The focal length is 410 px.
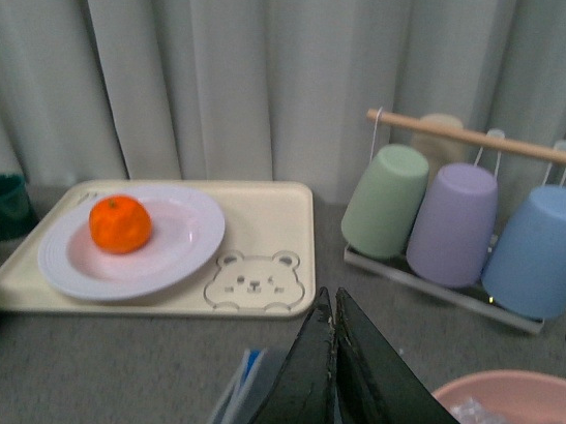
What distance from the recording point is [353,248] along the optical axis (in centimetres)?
51.4

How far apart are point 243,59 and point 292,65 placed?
0.212 ft

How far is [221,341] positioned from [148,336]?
0.077 m

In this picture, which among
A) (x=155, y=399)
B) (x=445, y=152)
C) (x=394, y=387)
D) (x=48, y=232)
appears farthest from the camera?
(x=48, y=232)

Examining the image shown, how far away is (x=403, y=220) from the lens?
419 millimetres

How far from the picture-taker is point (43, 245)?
1.651ft

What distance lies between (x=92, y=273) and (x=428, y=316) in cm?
39.1

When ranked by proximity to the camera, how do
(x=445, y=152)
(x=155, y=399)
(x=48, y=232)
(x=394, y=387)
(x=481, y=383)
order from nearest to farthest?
(x=394, y=387) < (x=481, y=383) < (x=155, y=399) < (x=445, y=152) < (x=48, y=232)

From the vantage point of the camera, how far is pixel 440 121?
0.497m

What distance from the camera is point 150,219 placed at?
0.535 metres

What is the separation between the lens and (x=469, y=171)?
383mm

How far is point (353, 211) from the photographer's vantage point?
44.8cm

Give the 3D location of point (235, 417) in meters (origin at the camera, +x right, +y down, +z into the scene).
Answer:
(-0.039, 0.168, 0.338)

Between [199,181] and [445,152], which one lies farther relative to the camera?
[199,181]

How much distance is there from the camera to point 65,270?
1.527 feet

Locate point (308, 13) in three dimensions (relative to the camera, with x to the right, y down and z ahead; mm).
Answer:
(31, -241, 495)

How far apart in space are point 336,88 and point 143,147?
0.971ft

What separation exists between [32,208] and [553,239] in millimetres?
634

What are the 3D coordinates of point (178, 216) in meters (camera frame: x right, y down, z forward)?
(-0.148, 0.006, 0.586)

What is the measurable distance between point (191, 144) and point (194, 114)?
50 mm

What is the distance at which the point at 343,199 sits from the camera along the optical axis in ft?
2.060

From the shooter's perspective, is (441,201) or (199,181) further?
(199,181)

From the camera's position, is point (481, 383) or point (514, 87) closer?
point (481, 383)
